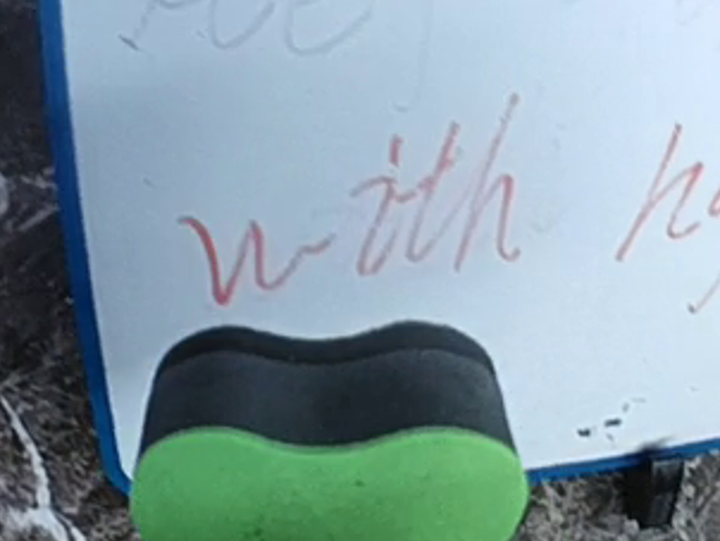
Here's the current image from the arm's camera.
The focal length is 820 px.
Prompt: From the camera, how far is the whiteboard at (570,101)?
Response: 8.3 in

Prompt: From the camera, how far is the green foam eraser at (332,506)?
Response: 3.0 in

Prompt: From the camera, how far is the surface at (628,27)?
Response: 8.0 in

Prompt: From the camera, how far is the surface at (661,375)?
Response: 10.4 in

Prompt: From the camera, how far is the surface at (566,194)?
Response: 8.8 in

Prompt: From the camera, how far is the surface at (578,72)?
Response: 8.1 in

